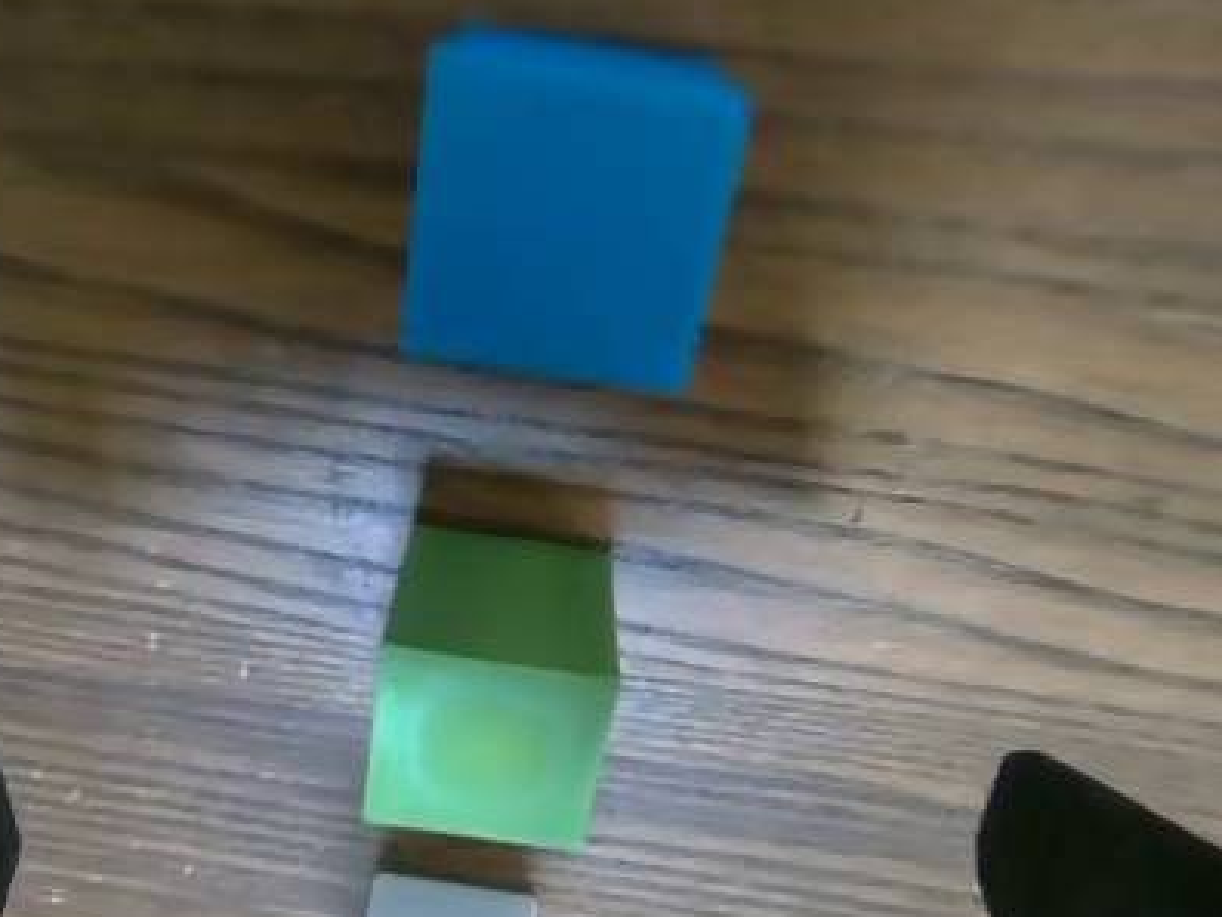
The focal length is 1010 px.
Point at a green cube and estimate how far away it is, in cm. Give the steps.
Location: (501, 649)
Edge pixels: (476, 835), (517, 538)
Apparent size = sqrt((517 - 476)**2 + (835 - 538)**2) = 300 px
Actual size ~ 3.5 cm
Depth = focal length * actual size / apparent size = 1010 * 3.5 / 300 = 11.8 cm
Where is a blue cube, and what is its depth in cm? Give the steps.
Location: (581, 134)
Edge pixels: (417, 187), (722, 231)
Apparent size = sqrt((722 - 417)**2 + (231 - 187)**2) = 308 px
Actual size ~ 2.6 cm
Depth = focal length * actual size / apparent size = 1010 * 2.6 / 308 = 8.5 cm
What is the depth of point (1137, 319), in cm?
11.2
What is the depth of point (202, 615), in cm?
13.7
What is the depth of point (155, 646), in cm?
14.0
